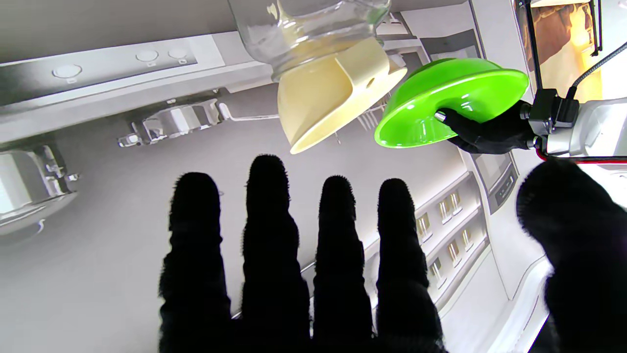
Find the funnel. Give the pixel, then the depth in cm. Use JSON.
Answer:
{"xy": [333, 93], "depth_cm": 18.0}

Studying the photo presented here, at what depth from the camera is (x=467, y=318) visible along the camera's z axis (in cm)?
76.3

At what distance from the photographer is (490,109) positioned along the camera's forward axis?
34.5 centimetres

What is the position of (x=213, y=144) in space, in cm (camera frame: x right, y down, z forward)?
(-17.3, -4.9, 43.6)

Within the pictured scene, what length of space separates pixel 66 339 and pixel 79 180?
200 mm

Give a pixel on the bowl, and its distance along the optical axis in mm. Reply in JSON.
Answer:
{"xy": [451, 98], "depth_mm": 350}

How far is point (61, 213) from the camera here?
1.119ft

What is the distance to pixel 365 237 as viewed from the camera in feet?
1.858

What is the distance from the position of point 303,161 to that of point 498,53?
37.32 inches

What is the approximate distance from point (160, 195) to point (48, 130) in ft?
0.511

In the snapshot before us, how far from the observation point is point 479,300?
31.55 inches

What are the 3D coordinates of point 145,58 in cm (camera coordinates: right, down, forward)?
(-26.8, -17.8, 40.9)

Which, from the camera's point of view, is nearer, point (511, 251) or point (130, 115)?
point (130, 115)

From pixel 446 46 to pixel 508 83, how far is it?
2.102 ft

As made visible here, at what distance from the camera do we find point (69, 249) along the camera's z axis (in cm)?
34.1

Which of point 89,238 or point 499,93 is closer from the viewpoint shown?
point 499,93

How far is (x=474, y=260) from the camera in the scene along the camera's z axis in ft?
2.645

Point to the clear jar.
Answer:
(304, 30)

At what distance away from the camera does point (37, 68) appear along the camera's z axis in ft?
1.141

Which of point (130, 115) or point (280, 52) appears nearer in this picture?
point (280, 52)
